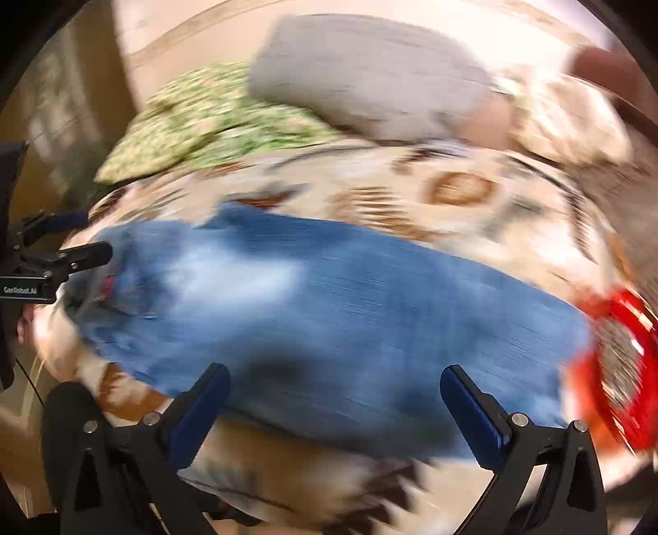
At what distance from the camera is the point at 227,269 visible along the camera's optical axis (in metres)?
0.227

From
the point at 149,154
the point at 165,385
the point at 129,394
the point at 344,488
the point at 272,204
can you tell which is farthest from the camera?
the point at 149,154

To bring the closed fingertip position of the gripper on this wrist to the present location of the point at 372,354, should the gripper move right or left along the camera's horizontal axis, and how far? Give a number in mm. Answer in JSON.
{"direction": "right", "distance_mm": 26}

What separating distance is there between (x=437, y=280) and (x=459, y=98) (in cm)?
47.0

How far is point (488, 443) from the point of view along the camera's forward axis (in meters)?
0.062

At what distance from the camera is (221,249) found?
24.2 cm

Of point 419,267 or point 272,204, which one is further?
point 272,204

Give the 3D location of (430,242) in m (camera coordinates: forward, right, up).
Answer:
(0.273, 0.112, 0.055)

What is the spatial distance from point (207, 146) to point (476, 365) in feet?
1.997

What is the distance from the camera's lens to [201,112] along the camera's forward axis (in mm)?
409

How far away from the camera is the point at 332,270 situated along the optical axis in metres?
0.216

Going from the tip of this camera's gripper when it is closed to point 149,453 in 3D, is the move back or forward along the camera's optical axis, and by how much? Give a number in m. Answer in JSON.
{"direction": "back", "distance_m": 0.085}

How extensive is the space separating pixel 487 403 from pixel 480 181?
0.410 meters

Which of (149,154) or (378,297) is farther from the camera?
(149,154)

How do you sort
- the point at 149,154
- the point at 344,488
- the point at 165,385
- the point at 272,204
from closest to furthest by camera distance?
the point at 344,488 < the point at 165,385 < the point at 272,204 < the point at 149,154

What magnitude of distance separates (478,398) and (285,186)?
38.0 centimetres

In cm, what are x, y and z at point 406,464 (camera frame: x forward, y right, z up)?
(14.5, 5.2, -12.5)

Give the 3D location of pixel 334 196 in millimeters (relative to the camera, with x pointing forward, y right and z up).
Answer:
(342, 3, 133)

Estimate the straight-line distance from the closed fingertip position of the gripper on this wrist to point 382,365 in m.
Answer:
0.049

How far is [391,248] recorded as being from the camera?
21.5 centimetres

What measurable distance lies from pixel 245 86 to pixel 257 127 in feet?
0.505

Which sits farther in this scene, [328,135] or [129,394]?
[328,135]

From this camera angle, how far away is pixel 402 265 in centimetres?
20.7

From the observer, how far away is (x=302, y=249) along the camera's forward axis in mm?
229

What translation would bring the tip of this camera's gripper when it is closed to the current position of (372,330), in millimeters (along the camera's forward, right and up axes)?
(51, 28, 7)

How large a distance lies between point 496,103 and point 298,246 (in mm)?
622

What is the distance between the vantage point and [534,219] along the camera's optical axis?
0.956 ft
